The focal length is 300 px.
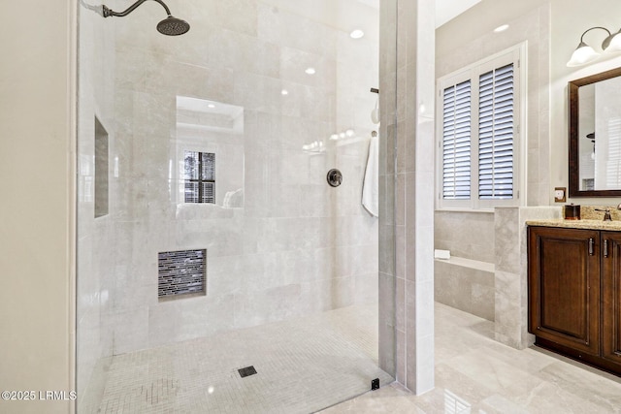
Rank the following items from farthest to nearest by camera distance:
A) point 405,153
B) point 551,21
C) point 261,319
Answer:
1. point 551,21
2. point 261,319
3. point 405,153

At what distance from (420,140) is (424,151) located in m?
0.07

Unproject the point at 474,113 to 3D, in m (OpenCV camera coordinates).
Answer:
(1.73, -0.98, 3.16)

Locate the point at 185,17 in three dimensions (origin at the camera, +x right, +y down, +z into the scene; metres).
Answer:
(-0.81, -1.23, 1.95)

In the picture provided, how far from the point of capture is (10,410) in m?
0.88

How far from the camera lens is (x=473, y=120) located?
10.4ft

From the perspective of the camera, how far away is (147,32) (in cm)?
187

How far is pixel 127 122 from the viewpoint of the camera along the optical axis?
182 cm

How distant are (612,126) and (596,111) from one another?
0.17m

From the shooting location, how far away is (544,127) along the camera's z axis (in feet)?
8.70

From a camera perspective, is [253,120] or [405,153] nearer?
[405,153]

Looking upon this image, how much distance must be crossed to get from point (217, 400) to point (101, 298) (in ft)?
2.60

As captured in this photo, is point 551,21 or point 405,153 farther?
point 551,21

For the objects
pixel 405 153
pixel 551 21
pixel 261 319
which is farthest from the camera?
pixel 551 21

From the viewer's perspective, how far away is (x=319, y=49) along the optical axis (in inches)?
93.7

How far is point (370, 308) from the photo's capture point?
220 centimetres

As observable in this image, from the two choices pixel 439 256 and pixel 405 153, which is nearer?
pixel 405 153

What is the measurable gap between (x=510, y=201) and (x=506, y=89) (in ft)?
3.55

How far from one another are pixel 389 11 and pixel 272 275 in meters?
1.93

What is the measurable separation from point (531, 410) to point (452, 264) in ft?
5.31

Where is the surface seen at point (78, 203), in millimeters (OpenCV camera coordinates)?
(-747, -12, 964)

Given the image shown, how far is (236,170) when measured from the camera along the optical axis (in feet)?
6.90

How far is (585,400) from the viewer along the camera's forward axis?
1598 mm
